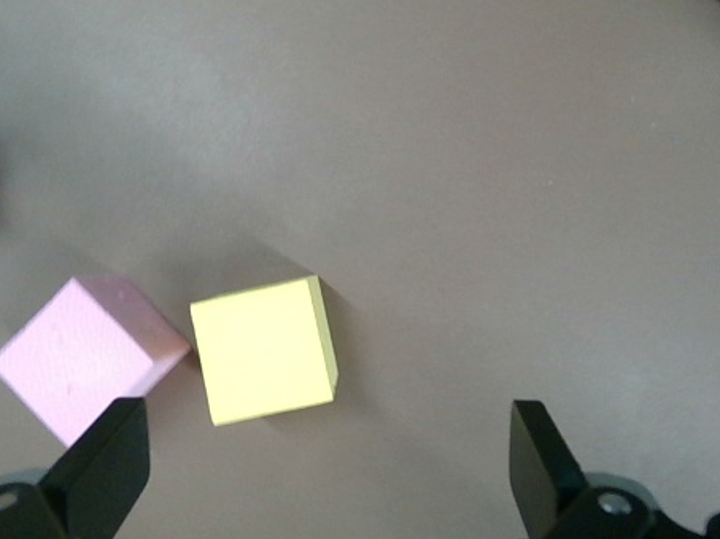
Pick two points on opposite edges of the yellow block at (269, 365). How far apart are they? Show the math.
Actual span: about 6.3 cm
Opposite edges: (253, 288), (279, 414)
Span in pixels = sqrt((279 - 253)^2 + (414 - 288)^2) = 129 px
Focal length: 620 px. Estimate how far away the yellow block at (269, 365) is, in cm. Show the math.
Depth = focal length * actual span / span in pixels = 620 * 6.3 / 129 = 30.3 cm
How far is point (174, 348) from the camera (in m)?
0.343
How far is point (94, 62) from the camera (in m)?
0.379
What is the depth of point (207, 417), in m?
0.363
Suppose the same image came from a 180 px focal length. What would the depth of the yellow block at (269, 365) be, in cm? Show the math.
Depth = focal length * actual span / span in pixels = 180 * 6.3 / 129 = 8.8 cm
